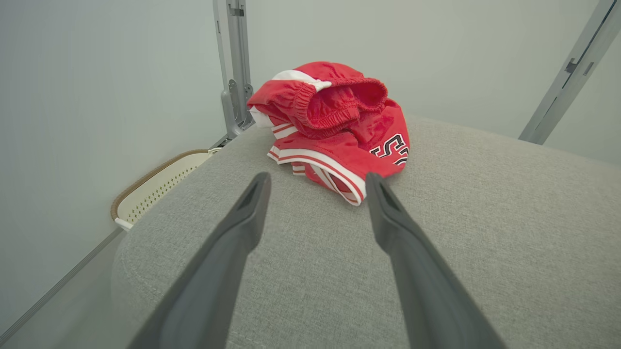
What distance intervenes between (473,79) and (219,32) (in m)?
0.80

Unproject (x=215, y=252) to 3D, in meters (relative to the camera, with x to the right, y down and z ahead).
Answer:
(-0.027, 0.024, 0.067)

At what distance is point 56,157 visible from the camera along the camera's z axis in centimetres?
39.6

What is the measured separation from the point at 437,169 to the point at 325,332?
0.826 ft

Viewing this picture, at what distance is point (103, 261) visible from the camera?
0.52 meters

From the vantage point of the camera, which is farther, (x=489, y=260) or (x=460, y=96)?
(x=460, y=96)

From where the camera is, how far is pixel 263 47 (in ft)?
2.79

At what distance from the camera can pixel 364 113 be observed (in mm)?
316

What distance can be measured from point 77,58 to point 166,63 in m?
0.21

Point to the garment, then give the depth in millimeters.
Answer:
(335, 126), 264 millimeters

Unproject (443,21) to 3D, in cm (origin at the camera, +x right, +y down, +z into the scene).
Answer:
(36.7, -40.8, 64.2)

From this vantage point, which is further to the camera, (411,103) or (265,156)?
(411,103)

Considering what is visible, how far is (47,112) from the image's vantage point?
0.37 m

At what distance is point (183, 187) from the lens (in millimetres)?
304

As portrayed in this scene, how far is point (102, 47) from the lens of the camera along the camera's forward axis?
0.43 metres

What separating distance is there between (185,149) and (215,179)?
49.9 centimetres

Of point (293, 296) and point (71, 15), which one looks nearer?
point (293, 296)

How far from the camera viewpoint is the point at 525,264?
22.2 cm
